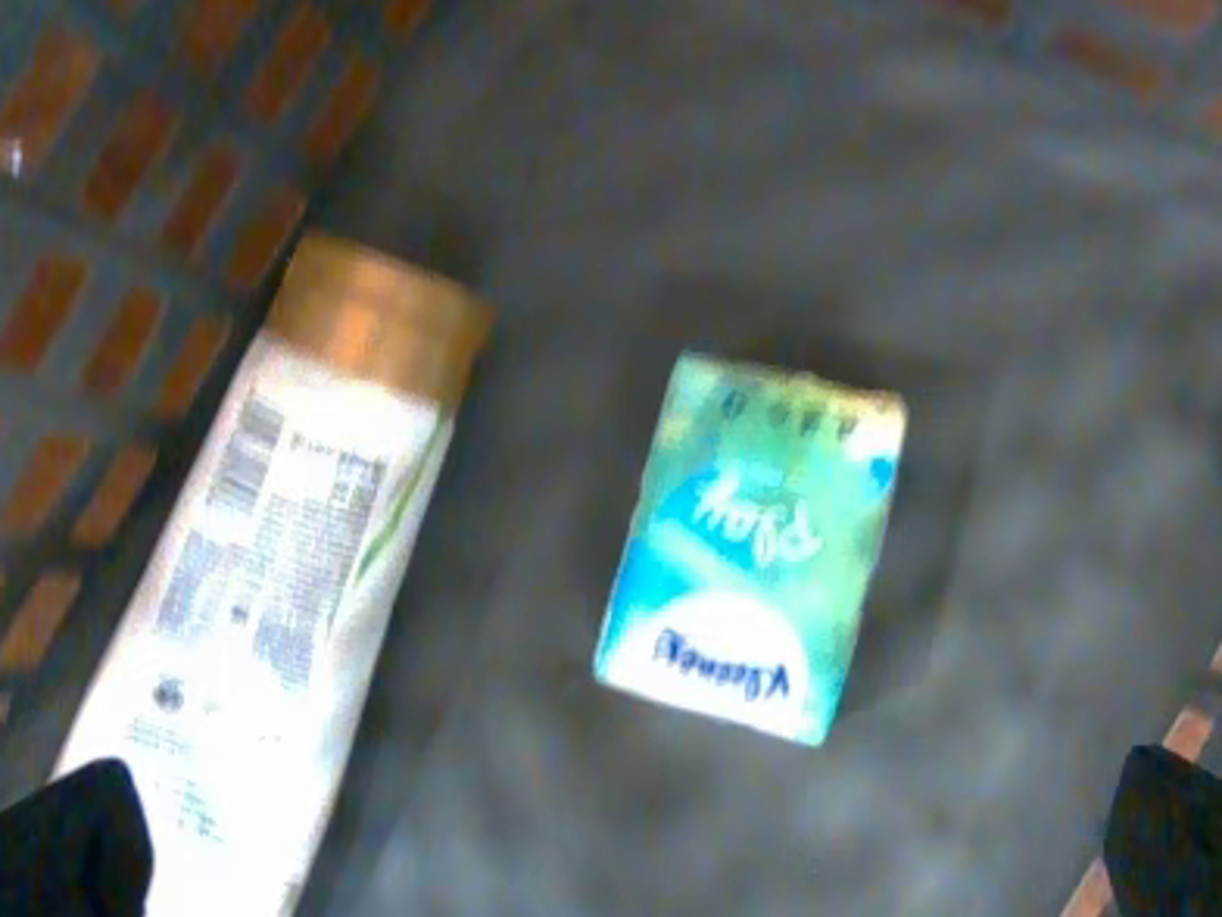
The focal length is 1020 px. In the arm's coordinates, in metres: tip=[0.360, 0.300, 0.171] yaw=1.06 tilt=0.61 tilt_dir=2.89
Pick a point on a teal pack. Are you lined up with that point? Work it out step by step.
Teal pack: at (749, 550)
Where the gripper would land if lowered vertically: (736, 687)
Error right in the image ≈ 0.003 m
Error up in the image ≈ 0.028 m
Image right, in the arm's axes = (cos(yaw), sin(yaw)) = (cos(1.06), sin(1.06)) = (0.489, 0.872)
Image up, in the arm's axes = (-sin(yaw), cos(yaw)) = (-0.872, 0.489)
Move = error right × image right + error up × image up = 0.003 × (0.489, 0.872) + 0.028 × (-0.872, 0.489) = (-0.023, 0.016) m
Goal = tip + move = (0.360, 0.300) + (-0.023, 0.016) = (0.337, 0.316) m
Length of the move = √((-0.023)² + 0.016²) = 0.028 m
Lined up (within 0.02 m)? 0.028 ≥ 0.02, so no
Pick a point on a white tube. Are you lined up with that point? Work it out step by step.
White tube: at (275, 575)
Where the gripper would land if lowered vertically: (736, 687)
Error right in the image ≈ -0.102 m
Error up in the image ≈ 0.023 m
Image right, in the arm's axes = (cos(yaw), sin(yaw)) = (cos(1.06), sin(1.06)) = (0.489, 0.872)
Image up, in the arm's axes = (-sin(yaw), cos(yaw)) = (-0.872, 0.489)
Move = error right × image right + error up × image up = -0.102 × (0.489, 0.872) + 0.023 × (-0.872, 0.489) = (-0.070, -0.078) m
Goal = tip + move = (0.360, 0.300) + (-0.070, -0.078) = (0.290, 0.222) m
Length of the move = √((-0.070)² + (-0.078)²) = 0.105 m
Lined up (within 0.02 m)? 0.105 ≥ 0.02, so no
